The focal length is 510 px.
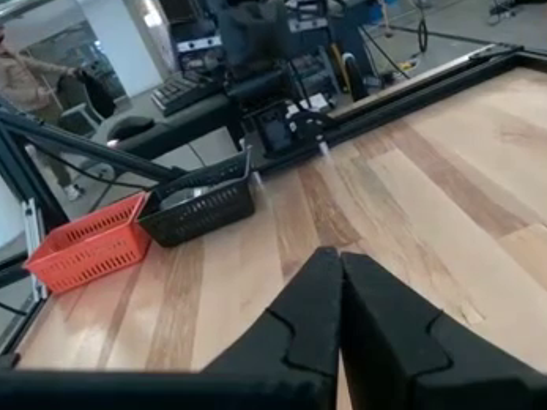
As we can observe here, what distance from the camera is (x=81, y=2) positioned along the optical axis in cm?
423.2

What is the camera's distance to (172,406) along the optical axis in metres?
0.035

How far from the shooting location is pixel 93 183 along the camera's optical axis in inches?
32.04

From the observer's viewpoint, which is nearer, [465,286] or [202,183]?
[465,286]

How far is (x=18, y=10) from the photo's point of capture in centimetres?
419.3

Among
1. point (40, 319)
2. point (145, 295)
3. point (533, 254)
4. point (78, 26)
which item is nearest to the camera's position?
point (533, 254)

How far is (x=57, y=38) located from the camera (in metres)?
4.278

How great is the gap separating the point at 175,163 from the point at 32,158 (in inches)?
16.22

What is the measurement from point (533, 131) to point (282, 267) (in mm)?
304

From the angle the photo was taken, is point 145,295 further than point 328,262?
Yes

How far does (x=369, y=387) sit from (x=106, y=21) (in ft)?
15.560

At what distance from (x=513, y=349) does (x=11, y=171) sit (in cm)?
68.1

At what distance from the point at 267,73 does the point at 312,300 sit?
0.654 m

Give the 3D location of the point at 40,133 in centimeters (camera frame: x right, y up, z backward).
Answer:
(-32.8, 10.2, -72.9)

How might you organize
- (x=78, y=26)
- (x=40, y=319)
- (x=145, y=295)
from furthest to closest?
(x=78, y=26), (x=40, y=319), (x=145, y=295)

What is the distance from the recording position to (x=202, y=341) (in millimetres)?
446

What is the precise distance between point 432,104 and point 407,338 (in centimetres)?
72.2

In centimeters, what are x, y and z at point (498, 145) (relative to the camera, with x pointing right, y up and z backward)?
(24.2, 6.3, -53.7)

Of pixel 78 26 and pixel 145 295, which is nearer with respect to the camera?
pixel 145 295

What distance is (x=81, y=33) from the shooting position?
170.20 inches

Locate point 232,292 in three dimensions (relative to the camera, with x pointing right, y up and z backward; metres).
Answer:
(-0.039, -0.084, -0.499)

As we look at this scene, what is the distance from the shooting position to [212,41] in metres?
0.577

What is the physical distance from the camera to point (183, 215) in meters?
0.638
